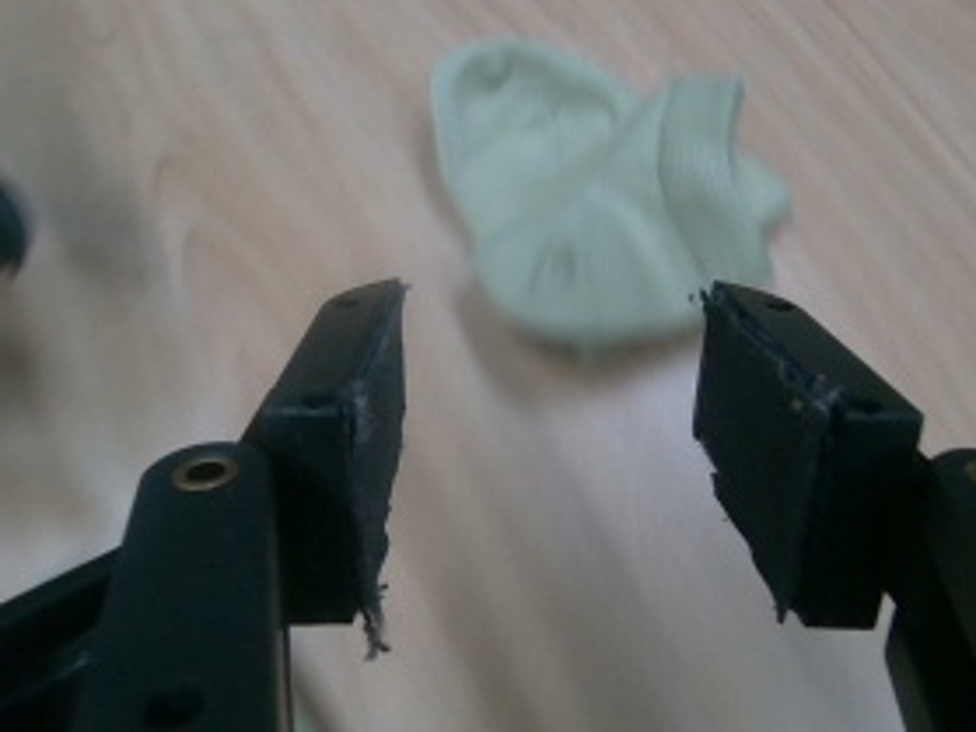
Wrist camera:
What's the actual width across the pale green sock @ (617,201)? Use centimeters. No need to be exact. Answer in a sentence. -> I'd estimate 7 centimeters.
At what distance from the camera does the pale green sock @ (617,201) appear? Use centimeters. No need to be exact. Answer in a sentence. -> The depth is 20 centimeters.
